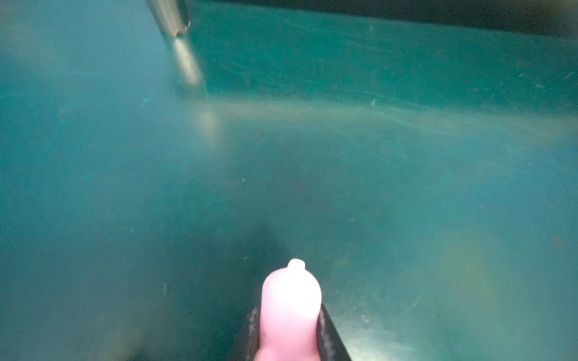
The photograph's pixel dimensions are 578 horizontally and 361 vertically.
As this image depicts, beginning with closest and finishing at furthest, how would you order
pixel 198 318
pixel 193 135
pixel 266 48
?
pixel 198 318
pixel 193 135
pixel 266 48

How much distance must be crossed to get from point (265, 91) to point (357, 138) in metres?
0.07

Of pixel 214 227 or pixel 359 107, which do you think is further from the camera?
pixel 359 107

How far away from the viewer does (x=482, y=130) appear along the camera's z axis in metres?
0.15

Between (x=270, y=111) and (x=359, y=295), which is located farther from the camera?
(x=270, y=111)

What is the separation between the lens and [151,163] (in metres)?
0.12

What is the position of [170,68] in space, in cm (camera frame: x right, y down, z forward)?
(-7.6, -8.1, 13.5)

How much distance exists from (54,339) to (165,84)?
0.14m

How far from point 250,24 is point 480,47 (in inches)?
7.42

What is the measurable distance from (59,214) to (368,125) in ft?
0.61

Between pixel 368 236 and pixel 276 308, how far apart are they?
6.9 cm

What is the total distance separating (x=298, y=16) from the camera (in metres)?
0.16

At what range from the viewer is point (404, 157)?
13.5 cm

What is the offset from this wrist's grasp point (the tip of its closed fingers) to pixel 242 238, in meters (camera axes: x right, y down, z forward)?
(-0.023, -0.030, 0.019)

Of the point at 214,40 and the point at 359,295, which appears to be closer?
the point at 359,295

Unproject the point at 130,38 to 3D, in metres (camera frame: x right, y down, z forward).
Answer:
(-0.105, -0.102, 0.138)

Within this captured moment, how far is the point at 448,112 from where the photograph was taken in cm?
14.9

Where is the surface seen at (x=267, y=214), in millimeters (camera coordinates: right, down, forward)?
(-10, 9, 117)

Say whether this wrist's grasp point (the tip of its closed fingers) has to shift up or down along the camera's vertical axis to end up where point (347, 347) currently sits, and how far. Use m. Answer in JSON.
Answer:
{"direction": "down", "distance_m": 0.021}

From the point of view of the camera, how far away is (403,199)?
127 mm

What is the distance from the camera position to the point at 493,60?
0.17 m

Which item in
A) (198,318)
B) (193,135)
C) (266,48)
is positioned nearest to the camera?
(198,318)

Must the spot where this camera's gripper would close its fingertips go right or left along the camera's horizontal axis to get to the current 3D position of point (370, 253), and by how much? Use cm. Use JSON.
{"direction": "right", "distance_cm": 5.0}

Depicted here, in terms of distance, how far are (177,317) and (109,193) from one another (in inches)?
2.90

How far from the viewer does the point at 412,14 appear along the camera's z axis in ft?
0.56

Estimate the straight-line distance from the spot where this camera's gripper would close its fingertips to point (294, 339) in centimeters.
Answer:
1.9

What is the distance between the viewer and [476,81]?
15.9 centimetres
